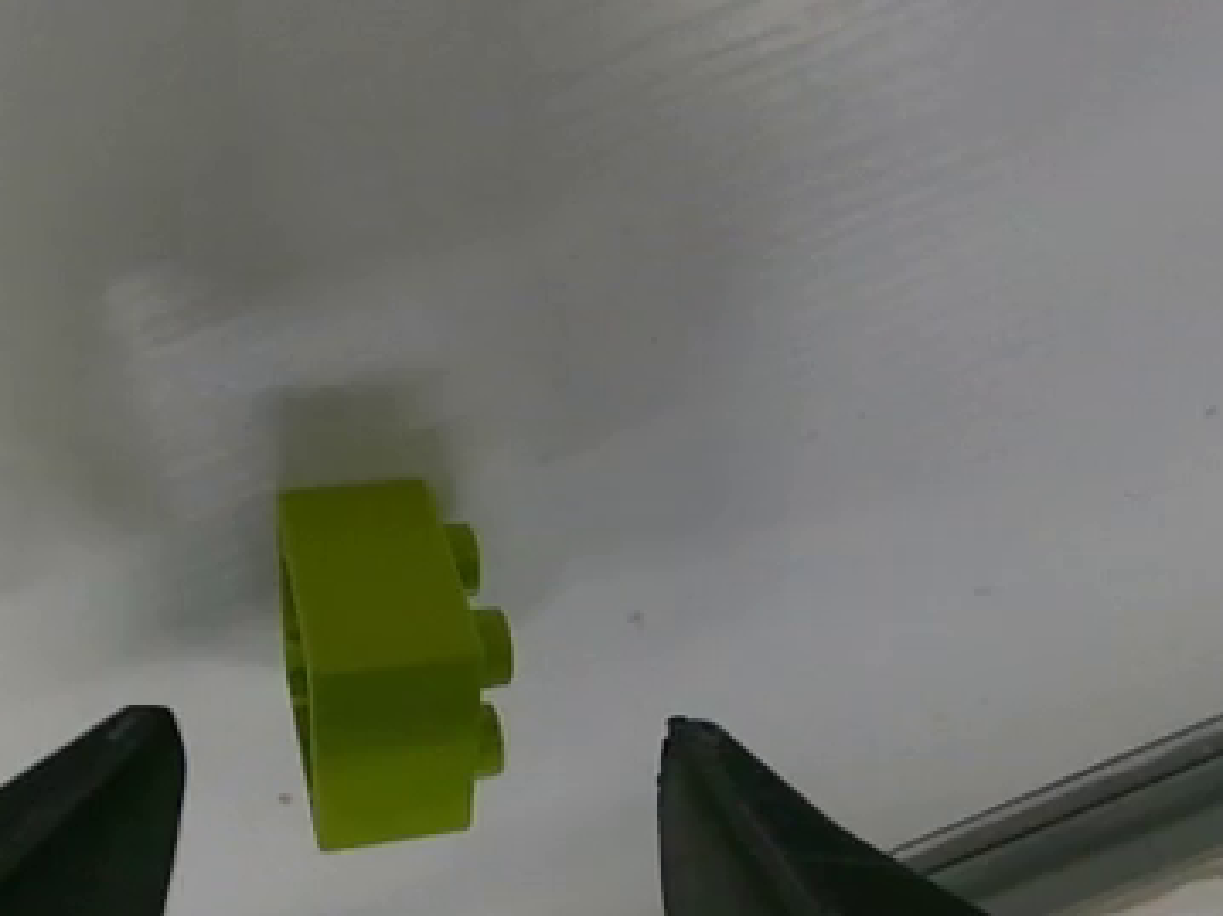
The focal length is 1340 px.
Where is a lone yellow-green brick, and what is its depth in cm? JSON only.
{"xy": [383, 658], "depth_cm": 14.5}
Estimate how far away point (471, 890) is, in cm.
22.8
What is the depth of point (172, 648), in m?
0.176
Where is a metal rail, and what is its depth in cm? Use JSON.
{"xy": [1139, 788], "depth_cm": 25.4}
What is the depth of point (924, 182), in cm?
15.4
